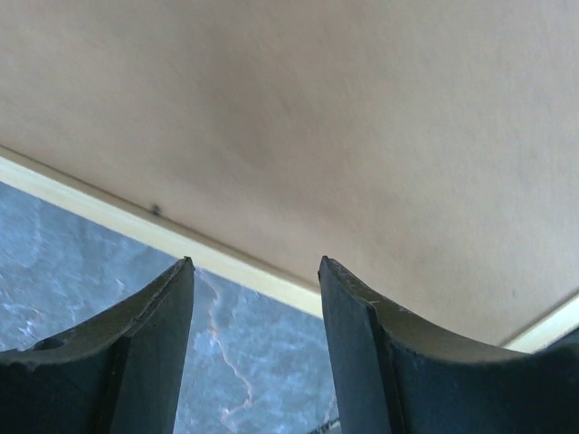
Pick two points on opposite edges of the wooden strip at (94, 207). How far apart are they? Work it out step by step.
Real size ≈ 1.6 cm
Opposite edges: (89, 219), (102, 191)
Size in pixels = √((102 − 89)² + (219 − 191)²) = 31 px
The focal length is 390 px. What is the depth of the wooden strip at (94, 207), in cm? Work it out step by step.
Distance = focal length × real size / size in pixels = 390 × 1.6 / 31 = 20.1 cm
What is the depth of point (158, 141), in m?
0.181
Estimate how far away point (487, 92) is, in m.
0.141
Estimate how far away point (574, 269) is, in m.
0.176
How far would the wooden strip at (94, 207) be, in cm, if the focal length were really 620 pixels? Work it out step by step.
Distance = focal length × real size / size in pixels = 620 × 1.6 / 31 = 32.0 cm
